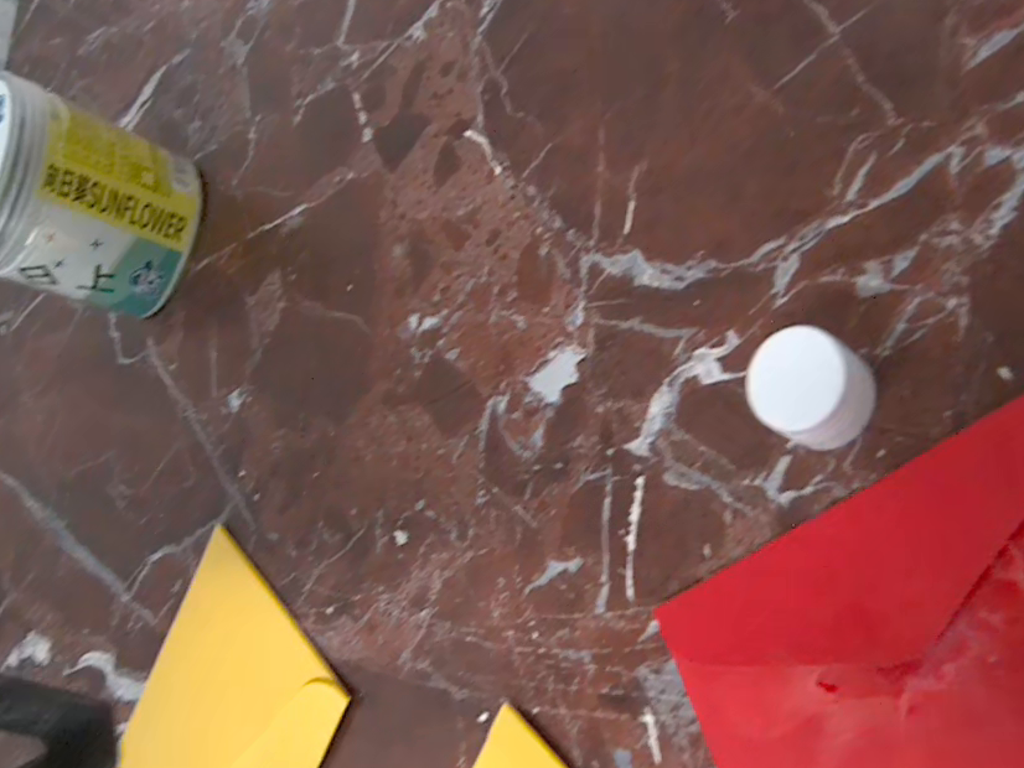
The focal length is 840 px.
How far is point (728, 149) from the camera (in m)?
0.240
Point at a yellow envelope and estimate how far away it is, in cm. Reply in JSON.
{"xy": [236, 717], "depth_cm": 31.7}
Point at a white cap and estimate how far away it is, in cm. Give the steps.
Position in the image: (806, 382)
Edge pixels: (756, 350), (863, 427)
Apparent size = sqrt((863 - 756)^2 + (427 - 350)^2) = 132 px
Actual size: about 3.0 cm
Depth = focal length * actual size / apparent size = 840 * 3.0 / 132 = 19.1 cm
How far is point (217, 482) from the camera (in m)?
0.359
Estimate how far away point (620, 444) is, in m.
0.243
